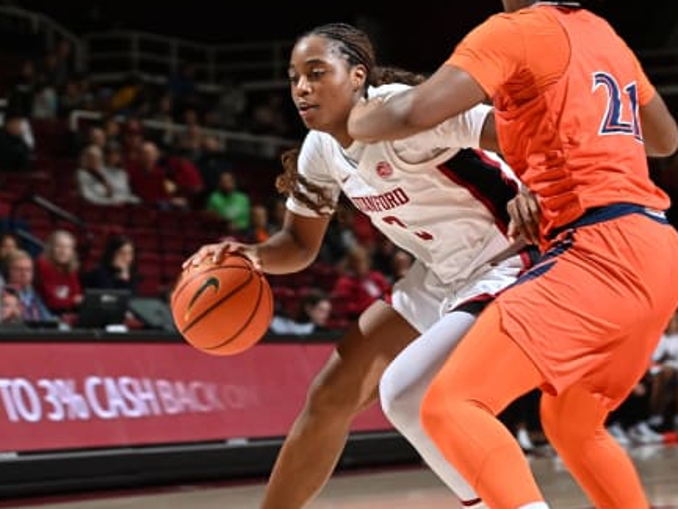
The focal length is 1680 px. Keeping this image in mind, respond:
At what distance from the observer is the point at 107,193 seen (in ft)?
49.4

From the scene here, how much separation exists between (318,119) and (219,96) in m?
18.5

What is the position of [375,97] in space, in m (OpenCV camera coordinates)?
(0.10, -0.44, 4.77)

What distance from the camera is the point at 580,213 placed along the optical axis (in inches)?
157

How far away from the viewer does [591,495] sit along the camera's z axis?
4286 mm

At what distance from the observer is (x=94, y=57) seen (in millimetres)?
23443

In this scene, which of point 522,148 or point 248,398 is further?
point 248,398

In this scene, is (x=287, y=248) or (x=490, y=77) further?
(x=287, y=248)

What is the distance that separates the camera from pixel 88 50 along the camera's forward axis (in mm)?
24222

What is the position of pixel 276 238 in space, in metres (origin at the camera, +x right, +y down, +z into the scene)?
(-0.19, -0.05, 5.12)

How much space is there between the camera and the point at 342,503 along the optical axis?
9514mm

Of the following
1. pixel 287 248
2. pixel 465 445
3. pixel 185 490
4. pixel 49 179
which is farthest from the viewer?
pixel 49 179

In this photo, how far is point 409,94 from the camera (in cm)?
383

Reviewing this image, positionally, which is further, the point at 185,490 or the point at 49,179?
the point at 49,179

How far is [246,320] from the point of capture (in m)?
5.06

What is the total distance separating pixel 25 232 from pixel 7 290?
1.81 m

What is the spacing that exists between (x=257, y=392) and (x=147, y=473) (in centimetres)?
123

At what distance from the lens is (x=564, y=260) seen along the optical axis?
393 cm

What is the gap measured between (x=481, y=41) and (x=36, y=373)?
667 cm

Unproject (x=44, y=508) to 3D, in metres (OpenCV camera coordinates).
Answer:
(-1.67, 1.44, 9.56)

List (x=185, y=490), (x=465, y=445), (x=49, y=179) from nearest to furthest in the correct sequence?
(x=465, y=445), (x=185, y=490), (x=49, y=179)

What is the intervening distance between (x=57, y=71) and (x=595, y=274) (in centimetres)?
1504

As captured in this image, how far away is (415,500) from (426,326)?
4853mm
